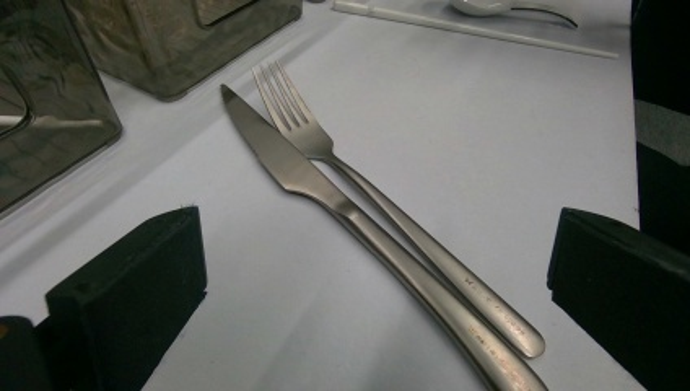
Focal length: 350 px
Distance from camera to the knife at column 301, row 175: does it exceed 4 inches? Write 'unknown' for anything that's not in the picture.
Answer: Yes
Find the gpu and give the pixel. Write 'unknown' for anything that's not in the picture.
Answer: unknown
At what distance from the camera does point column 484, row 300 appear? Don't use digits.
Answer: Six inches
